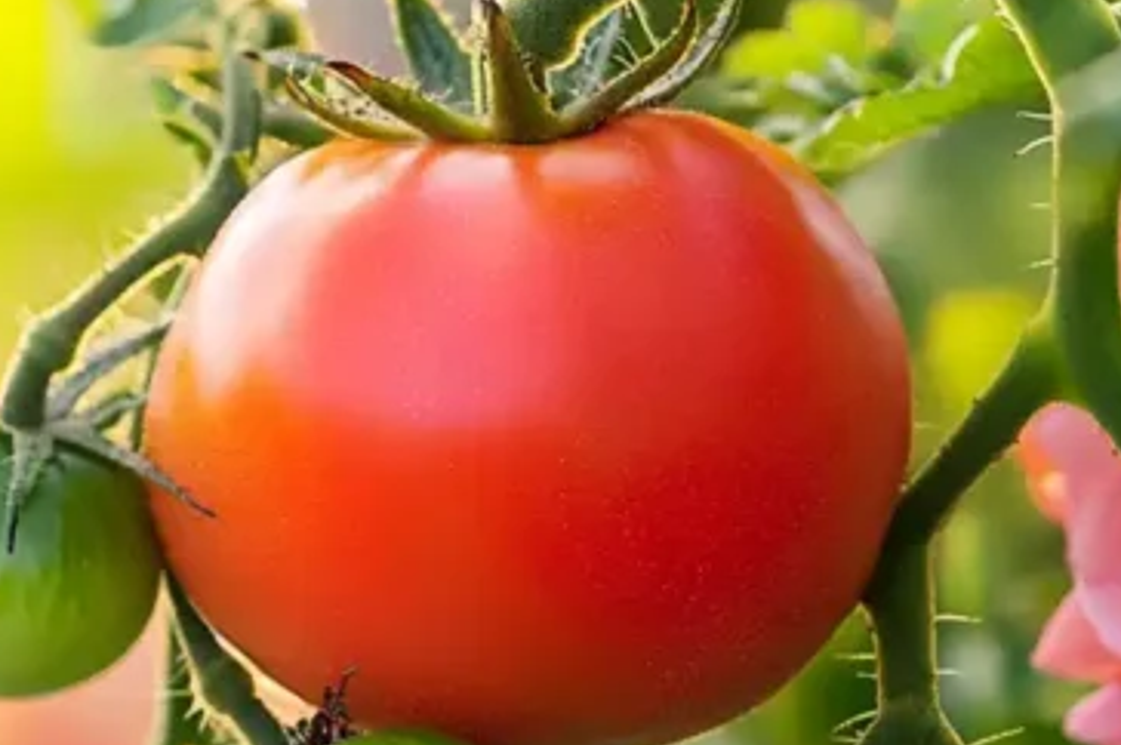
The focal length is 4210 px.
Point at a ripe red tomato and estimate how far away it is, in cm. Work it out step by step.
Position in the image: (537, 429)
Opposite edges: (152, 454), (910, 410)
Size in the image = sqrt((910 - 152)**2 + (454 - 410)**2) = 759 px
Actual size ~ 7.5 cm
Depth = focal length * actual size / size in the image = 4210 * 7.5 / 759 = 41.6 cm
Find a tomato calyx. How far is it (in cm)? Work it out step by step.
Position in the image: (503, 72)
Opposite edges: (281, 90), (722, 47)
Size in the image = sqrt((722 - 281)**2 + (90 - 47)**2) = 443 px
Actual size ~ 4.6 cm
Depth = focal length * actual size / size in the image = 4210 * 4.6 / 443 = 43.7 cm
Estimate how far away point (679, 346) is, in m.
0.409
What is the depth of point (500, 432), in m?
0.412
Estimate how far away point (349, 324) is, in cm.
41.4
